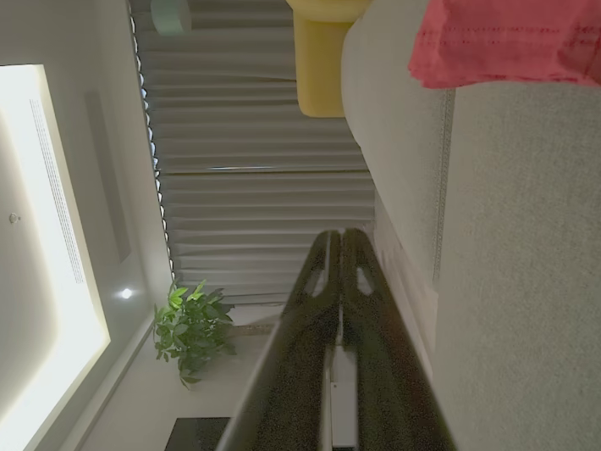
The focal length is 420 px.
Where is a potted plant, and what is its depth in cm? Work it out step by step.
Pixel: (191, 326)
Endpoints: (157, 354), (224, 303)
Apparent span = √((224 − 157)² + (354 − 303)²) = 84 px
True span ≈ 66.7 cm
Depth = focal length × true span / apparent span = 420 × 66.7 / 84 = 333.5 cm
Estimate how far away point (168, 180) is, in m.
3.885
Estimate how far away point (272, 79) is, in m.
3.612
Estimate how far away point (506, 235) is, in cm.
26.3
